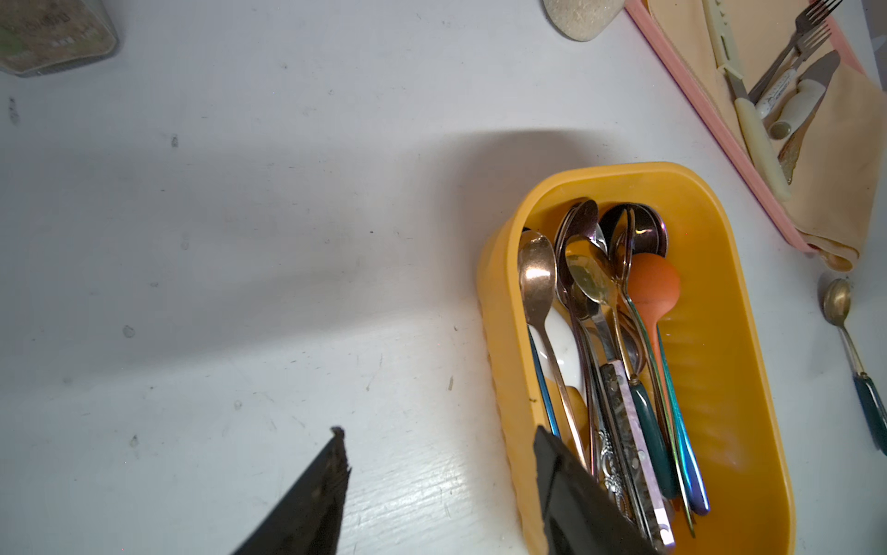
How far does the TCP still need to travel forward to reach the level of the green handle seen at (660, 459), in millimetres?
71 millimetres
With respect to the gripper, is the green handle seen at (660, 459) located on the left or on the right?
right
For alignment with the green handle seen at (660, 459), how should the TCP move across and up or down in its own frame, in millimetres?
right 148 millimetres and down 112 millimetres
